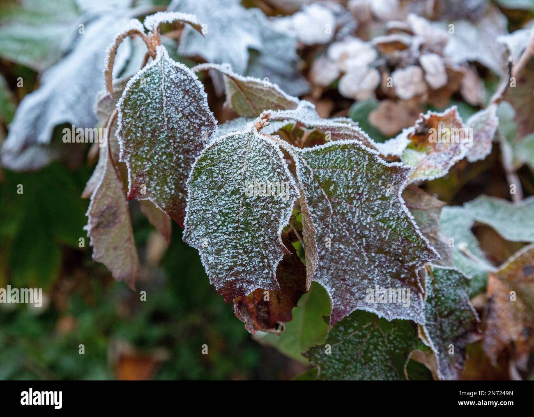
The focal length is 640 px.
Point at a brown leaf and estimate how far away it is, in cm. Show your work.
Position in the image: (275, 300)
Edge pixels: (247, 329), (303, 264)
Span in the image = √((303 − 247)² + (329 − 264)²) = 86 px
Real span ≈ 4.8 cm
Depth = focal length × real span ÷ span in the image = 640 × 4.8 ÷ 86 = 35.7 cm
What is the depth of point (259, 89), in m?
0.39
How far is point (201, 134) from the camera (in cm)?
34.4
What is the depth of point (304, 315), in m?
0.44
